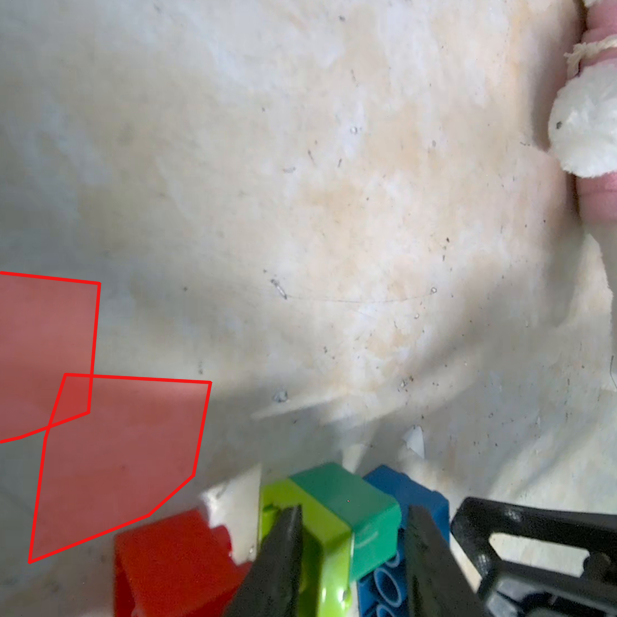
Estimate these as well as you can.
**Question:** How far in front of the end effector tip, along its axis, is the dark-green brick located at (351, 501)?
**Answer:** 0.4 inches.

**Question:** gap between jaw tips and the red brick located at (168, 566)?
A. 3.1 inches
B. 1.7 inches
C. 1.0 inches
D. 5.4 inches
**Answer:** B

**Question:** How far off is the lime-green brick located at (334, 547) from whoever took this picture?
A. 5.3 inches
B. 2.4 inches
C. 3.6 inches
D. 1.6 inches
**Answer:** C

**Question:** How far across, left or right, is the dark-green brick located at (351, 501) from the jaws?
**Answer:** Left by 0.1 inches.

